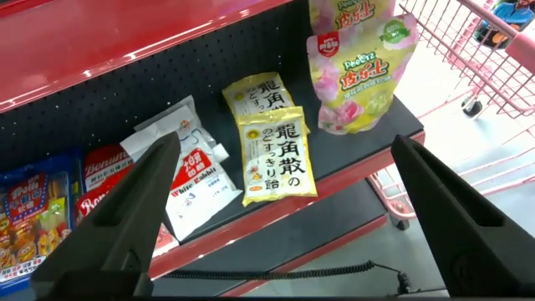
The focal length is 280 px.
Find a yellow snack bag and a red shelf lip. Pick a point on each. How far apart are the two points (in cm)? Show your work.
Yellow snack bag: at (277, 167), depth ≈ 49.4 cm
Red shelf lip: at (71, 38), depth ≈ 12.6 cm
Gap across the image ≈ 13.3 cm
Depth gap = 49.4 − 12.6 = 36.8 cm
Straight-line distance = √(gap across the image² + depth gap²) = √(13.3² + 36.8²) = 39.1 cm
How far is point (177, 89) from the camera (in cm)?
56.6
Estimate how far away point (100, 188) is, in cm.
49.1
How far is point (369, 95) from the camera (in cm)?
47.7
